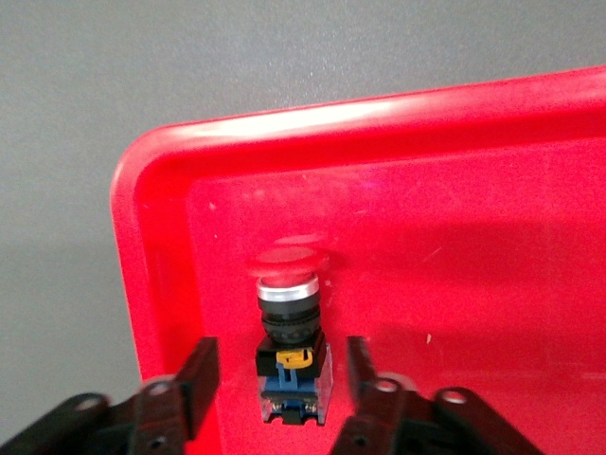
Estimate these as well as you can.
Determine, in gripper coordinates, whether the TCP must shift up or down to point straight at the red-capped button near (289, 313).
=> up
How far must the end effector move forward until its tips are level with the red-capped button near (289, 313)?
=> 0.2 inches
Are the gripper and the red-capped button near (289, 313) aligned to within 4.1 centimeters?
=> yes
